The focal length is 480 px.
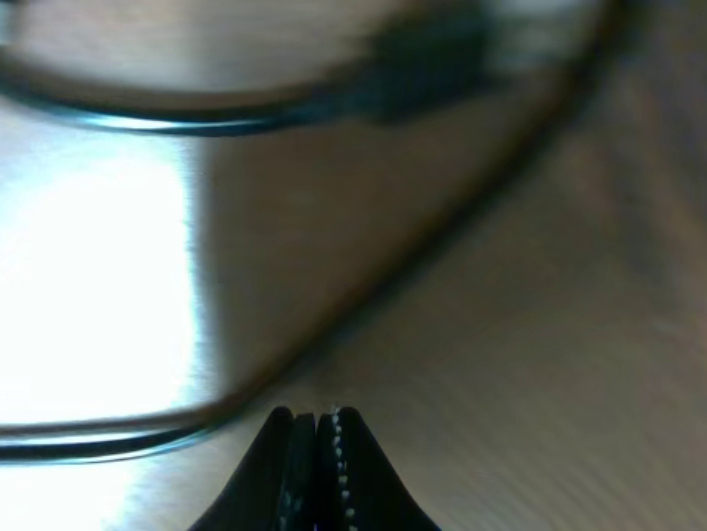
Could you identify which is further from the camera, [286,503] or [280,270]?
[280,270]

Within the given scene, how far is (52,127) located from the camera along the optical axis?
0.256 feet

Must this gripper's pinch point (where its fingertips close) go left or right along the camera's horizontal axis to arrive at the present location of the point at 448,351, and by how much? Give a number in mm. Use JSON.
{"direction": "right", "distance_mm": 29}

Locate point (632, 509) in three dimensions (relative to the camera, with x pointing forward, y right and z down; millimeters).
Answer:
(132, 74, 65)

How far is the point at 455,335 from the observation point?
0.105 m

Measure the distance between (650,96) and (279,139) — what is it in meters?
0.069

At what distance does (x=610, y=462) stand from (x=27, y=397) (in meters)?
0.139

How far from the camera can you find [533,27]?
85 mm

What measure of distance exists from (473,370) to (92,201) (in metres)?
0.086

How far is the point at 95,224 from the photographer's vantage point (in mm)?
85

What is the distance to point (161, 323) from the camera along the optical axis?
3.70 inches

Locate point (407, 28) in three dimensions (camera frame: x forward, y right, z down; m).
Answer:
(0.082, 0.009, -0.040)

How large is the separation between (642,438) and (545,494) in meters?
0.028

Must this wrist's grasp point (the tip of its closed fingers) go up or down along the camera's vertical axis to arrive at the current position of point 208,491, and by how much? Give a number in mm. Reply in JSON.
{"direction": "down", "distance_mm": 20}

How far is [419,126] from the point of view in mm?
88

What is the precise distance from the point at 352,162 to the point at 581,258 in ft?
0.172

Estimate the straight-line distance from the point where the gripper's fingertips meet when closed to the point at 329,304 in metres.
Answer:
0.026

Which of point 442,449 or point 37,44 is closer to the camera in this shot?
point 37,44

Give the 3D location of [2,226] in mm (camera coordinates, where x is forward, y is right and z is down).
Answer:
(83, -65, -7)

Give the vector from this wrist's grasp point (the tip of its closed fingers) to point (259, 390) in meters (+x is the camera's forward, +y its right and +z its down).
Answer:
(0.008, -0.012, -0.007)

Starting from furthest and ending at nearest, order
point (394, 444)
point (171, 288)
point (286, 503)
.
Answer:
point (394, 444)
point (171, 288)
point (286, 503)

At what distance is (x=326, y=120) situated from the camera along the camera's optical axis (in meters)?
0.085

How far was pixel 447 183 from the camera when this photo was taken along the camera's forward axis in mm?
93

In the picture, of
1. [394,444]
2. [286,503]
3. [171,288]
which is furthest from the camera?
[394,444]

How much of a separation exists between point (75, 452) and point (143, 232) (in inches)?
2.17

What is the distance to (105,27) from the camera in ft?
0.244
